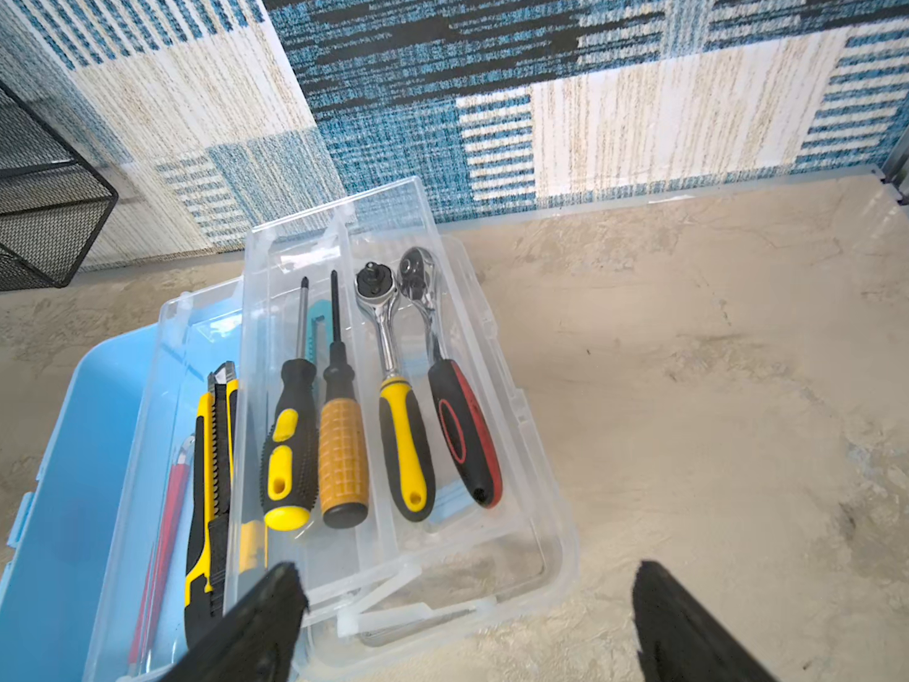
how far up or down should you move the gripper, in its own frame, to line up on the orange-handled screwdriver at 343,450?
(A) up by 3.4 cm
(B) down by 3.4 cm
B
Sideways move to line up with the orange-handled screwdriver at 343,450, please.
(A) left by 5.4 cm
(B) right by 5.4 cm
A
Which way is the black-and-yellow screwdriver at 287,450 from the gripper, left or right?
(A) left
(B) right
A
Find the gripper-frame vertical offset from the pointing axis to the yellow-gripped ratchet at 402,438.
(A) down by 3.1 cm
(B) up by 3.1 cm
A
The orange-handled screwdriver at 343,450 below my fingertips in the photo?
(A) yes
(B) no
B
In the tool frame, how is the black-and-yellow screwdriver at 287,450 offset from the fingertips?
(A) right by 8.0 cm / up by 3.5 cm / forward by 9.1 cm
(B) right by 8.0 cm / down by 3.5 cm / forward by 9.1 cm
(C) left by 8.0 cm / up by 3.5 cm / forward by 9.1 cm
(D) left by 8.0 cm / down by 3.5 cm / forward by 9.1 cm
D
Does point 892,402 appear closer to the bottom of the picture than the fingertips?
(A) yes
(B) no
B
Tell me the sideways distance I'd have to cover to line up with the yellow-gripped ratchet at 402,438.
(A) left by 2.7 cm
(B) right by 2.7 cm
A
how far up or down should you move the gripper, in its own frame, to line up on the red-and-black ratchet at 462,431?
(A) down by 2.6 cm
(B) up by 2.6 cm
A
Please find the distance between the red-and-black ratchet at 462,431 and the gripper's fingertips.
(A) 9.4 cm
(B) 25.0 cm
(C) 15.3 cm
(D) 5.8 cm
A
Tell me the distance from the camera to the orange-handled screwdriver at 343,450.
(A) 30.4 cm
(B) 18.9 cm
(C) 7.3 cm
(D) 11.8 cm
B
